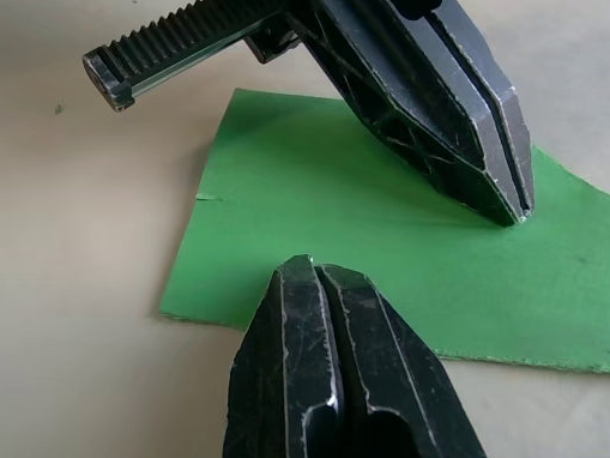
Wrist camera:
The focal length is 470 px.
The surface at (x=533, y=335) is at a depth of 10 centimeters.
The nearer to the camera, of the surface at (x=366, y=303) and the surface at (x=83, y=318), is the surface at (x=366, y=303).
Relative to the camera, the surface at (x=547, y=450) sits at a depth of 9 centimeters.
